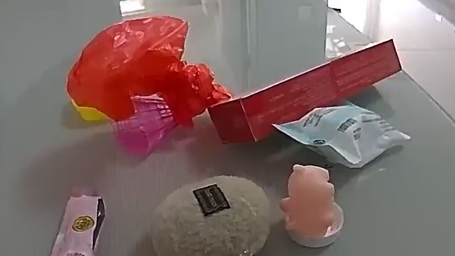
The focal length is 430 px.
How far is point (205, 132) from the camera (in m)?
0.39
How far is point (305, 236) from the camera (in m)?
0.27
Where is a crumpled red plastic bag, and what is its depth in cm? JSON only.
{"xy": [131, 63], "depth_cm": 28.1}
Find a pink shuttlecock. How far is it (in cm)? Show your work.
Position in the image: (148, 129)
Edge pixels: (125, 148), (165, 104)
Span in pixels = √((165 − 125)² + (148 − 104)²) = 59 px
Physical span ≈ 5.3 cm
Depth = focal length × physical span / span in pixels = 430 × 5.3 / 59 = 38.6 cm
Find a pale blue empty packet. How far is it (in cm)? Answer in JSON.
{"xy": [340, 132], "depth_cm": 30.5}
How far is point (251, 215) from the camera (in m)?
0.25
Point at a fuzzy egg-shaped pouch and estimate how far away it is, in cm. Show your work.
Position in the image: (211, 223)
Edge pixels: (158, 205), (263, 245)
Span in pixels = √((263 − 158)² + (245 − 205)²) = 112 px
Physical span ≈ 6.9 cm
Depth = focal length × physical span / span in pixels = 430 × 6.9 / 112 = 26.5 cm
